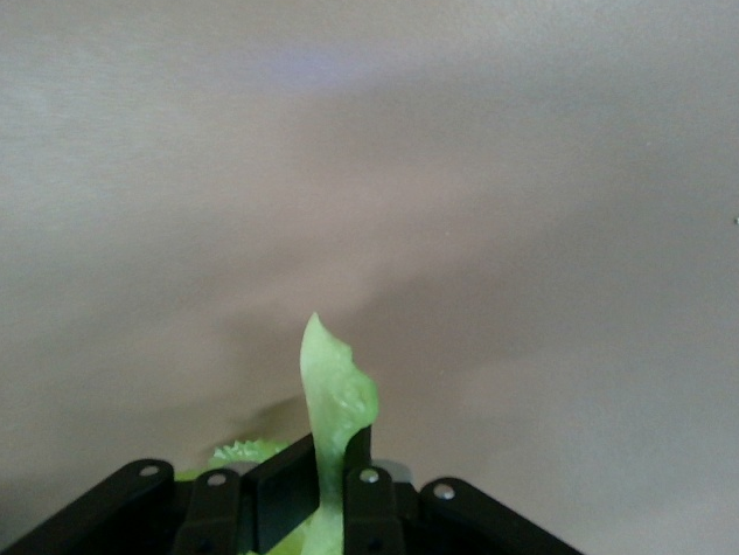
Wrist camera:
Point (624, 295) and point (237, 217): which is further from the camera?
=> Point (624, 295) is the more distant one.
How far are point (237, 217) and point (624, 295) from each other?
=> 16.9 cm or so.
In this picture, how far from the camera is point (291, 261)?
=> Looks like 17.7 cm.
